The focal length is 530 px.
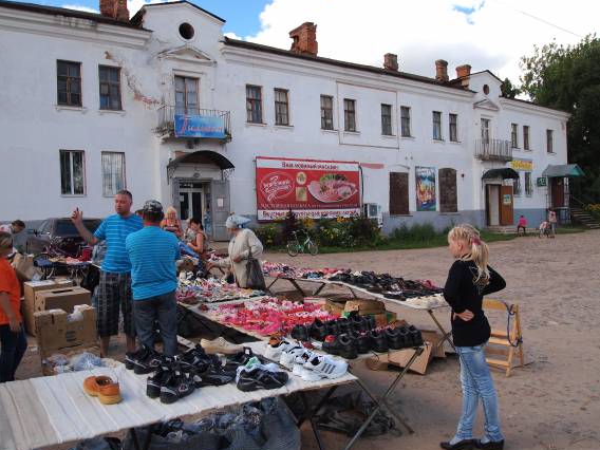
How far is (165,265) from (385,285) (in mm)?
3490

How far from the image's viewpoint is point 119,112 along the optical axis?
19.9m

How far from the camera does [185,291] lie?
759 cm

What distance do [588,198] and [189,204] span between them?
109 ft

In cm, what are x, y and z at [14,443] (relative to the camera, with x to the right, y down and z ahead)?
(-152, 116, 281)

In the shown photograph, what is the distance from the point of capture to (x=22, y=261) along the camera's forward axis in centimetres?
885

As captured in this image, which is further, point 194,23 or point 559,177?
point 559,177

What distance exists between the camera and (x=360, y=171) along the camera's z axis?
27.0 meters

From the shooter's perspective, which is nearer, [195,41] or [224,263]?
[224,263]

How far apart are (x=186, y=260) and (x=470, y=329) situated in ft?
20.1

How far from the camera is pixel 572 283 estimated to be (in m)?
12.5

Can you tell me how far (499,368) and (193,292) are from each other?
4.16 m

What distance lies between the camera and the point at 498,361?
6285mm

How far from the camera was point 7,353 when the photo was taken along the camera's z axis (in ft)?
16.8

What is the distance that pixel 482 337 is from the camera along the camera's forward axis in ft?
13.5

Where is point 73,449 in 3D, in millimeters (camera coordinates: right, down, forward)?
(-1531, 1516, 3559)

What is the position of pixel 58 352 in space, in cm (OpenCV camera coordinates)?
(-287, 151, 627)

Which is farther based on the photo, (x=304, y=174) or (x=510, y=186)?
(x=510, y=186)

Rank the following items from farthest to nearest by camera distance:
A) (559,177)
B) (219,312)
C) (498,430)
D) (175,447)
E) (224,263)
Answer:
(559,177) > (224,263) > (219,312) > (498,430) > (175,447)

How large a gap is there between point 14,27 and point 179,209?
8.42 m

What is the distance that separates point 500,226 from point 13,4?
28531mm

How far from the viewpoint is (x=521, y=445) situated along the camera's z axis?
4333 millimetres

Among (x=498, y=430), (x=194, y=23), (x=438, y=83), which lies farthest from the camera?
(x=438, y=83)
